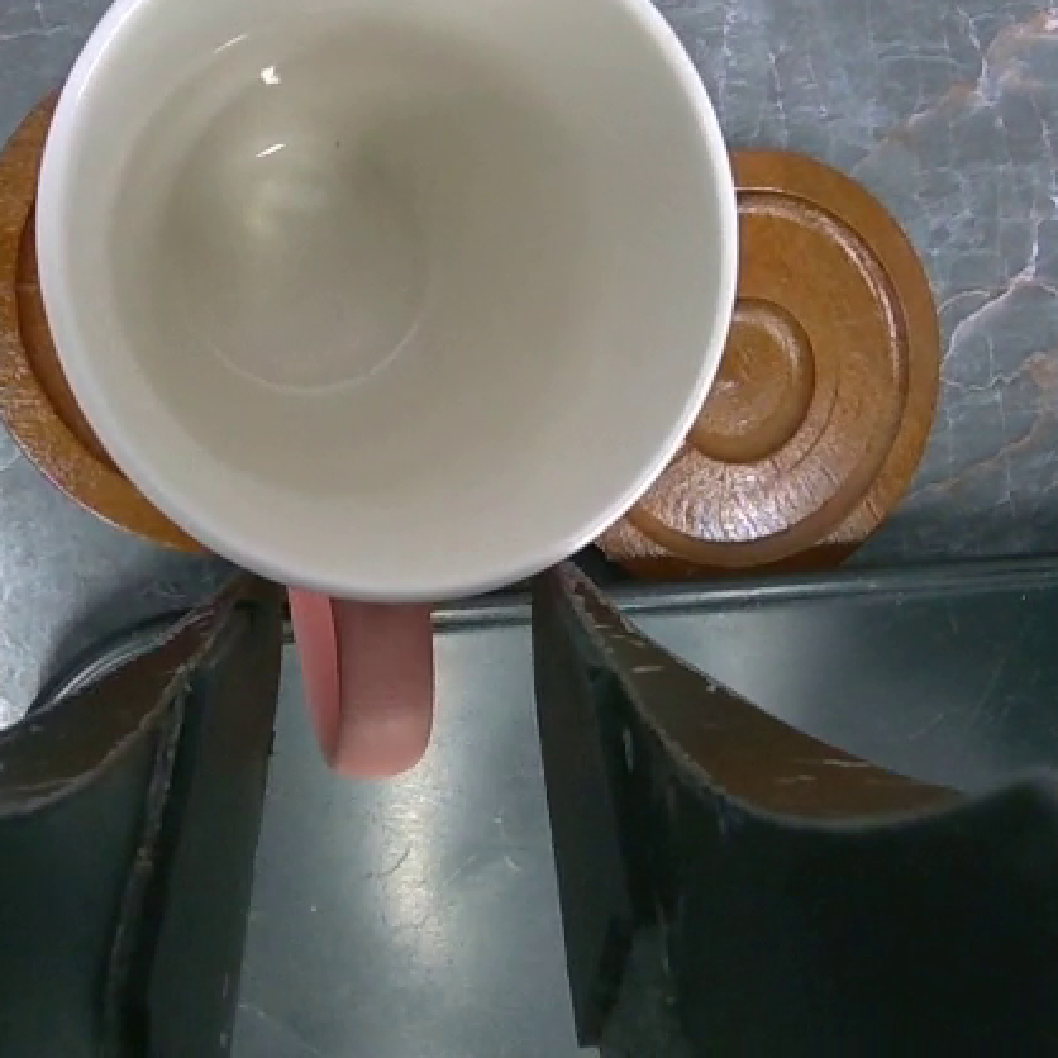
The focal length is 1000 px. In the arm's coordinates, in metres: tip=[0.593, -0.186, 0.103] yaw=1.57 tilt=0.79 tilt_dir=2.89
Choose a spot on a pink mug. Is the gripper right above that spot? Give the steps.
Pink mug: at (332, 342)
Going straight down, the gripper lands at: (404, 584)
Gap right in the picture ≈ 0.000 m
Gap up in the picture ≈ 0.037 m
Picture right, in the arm's axes = (cos(yaw), sin(yaw)) = (cos(1.57), sin(1.57)) = (0.001, 1.000)
Picture up, in the arm's axes = (-sin(yaw), cos(yaw)) = (-1.000, 0.001)
Move = gap right * picture right + gap up * picture up = 0.000 * (0.001, 1.000) + 0.037 * (-1.000, 0.001) = (-0.037, 0.000) m
Target = tip + move = (0.593, -0.186) + (-0.037, 0.000) = (0.556, -0.186) m
Distance to move = sqrt((-0.037)^2 + 0.000^2) = 0.037 m
Lined up (within 0.02 m)? 0.037 >= 0.02, so no
